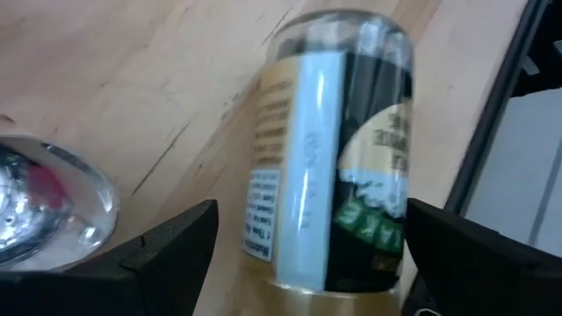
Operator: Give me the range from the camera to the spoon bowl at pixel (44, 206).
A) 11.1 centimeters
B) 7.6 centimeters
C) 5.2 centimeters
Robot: B)
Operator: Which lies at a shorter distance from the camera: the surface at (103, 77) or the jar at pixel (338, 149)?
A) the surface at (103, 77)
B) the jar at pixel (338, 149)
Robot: B)
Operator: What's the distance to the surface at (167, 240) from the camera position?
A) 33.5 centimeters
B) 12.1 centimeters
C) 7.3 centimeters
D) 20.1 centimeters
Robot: C)
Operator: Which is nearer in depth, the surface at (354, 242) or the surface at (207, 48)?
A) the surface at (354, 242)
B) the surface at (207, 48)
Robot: A)
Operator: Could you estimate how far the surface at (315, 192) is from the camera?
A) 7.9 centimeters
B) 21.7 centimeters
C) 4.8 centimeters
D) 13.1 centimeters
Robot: A)
